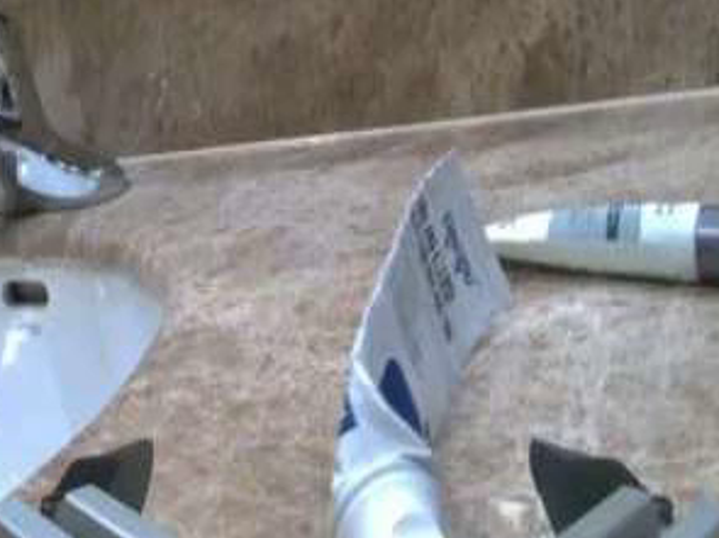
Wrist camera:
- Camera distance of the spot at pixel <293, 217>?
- 0.455 meters
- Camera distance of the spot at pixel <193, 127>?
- 0.610 meters
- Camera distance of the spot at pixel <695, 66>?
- 0.469 meters
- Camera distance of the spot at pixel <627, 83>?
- 0.485 meters
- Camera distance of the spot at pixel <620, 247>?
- 0.310 meters
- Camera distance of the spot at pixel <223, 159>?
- 0.578 meters
